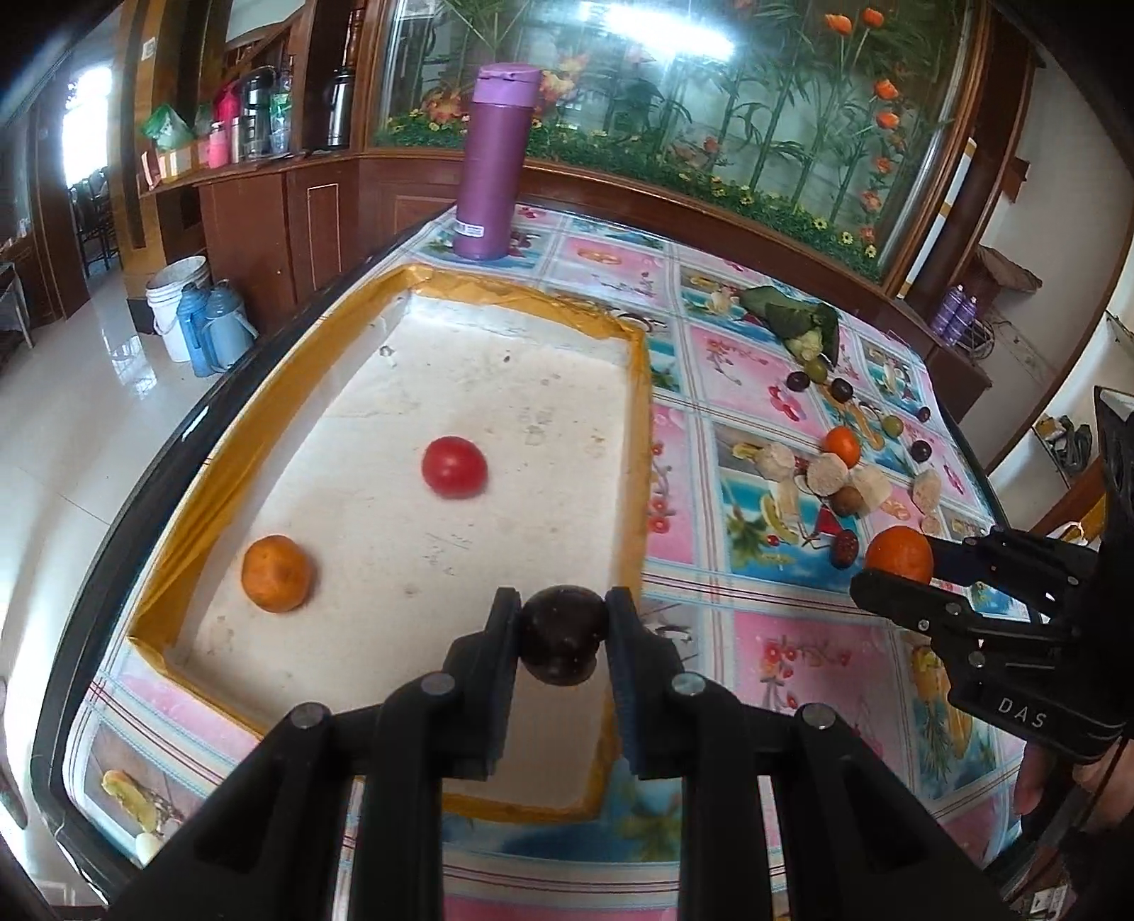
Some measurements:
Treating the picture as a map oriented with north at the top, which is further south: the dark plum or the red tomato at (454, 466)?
the dark plum

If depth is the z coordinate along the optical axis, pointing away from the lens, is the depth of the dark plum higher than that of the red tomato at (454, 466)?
no

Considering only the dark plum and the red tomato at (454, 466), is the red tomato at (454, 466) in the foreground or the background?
the background

